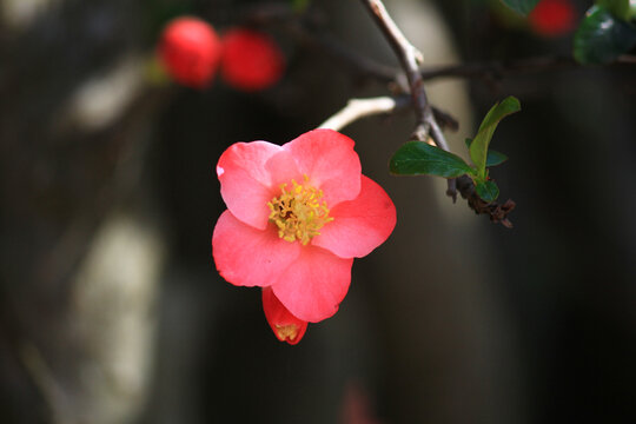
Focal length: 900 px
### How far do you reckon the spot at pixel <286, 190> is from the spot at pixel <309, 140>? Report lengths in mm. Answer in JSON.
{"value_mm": 16}

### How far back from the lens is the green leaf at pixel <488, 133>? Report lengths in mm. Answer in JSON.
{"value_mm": 191}

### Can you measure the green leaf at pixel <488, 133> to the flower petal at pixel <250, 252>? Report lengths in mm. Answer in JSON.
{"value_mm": 57}

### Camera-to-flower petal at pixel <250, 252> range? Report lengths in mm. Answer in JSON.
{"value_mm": 193}

